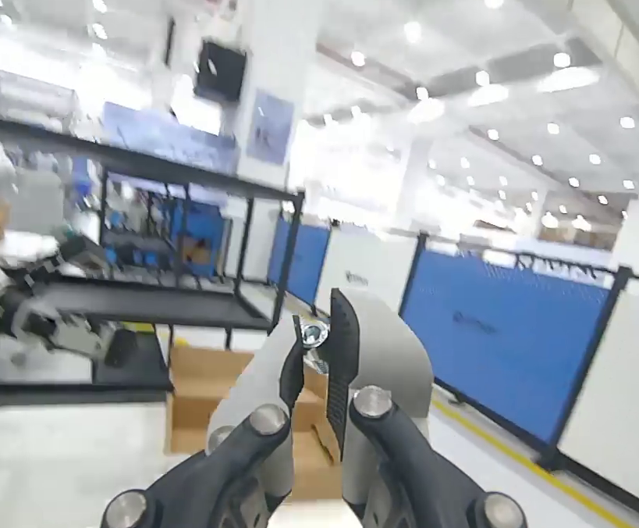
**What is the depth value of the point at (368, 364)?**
About 0.3 ft from the camera.

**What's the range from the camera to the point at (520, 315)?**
Estimated at 7.1 ft.

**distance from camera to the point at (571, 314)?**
Roughly 6.3 ft from the viewpoint.

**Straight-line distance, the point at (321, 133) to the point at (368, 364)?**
~19.9 ft

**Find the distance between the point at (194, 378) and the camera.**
Roughly 2.7 ft from the viewpoint.

